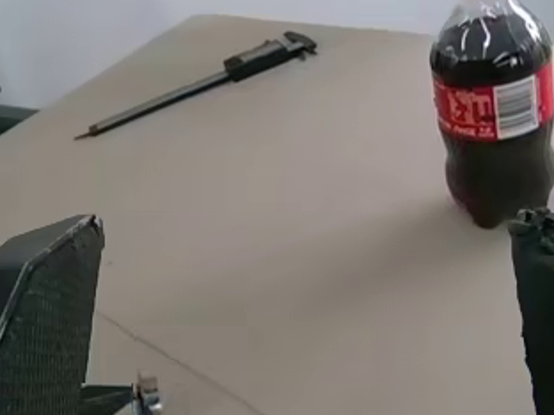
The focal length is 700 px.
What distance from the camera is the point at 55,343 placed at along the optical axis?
3.15 inches

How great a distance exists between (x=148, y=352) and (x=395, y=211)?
172mm

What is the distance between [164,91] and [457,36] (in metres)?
0.377

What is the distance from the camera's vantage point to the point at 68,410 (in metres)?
0.084

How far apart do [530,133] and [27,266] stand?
0.338m

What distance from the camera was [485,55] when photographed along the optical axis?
351 mm

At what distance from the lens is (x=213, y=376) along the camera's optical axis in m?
0.364

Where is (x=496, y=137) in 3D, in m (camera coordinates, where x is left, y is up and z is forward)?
(-0.114, 0.037, 0.370)

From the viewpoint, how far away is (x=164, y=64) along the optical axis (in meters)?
0.725

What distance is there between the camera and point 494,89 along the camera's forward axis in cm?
35.5

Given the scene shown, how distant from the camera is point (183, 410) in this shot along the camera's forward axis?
0.350 metres

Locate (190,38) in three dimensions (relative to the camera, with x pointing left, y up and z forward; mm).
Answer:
(96, 189, 769)

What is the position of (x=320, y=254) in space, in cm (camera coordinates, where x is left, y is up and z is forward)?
(-2.5, -2.7, 42.2)

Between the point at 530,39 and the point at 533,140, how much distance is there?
0.054 metres

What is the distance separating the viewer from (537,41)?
0.353 m

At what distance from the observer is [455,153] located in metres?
0.392

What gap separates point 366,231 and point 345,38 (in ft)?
1.010
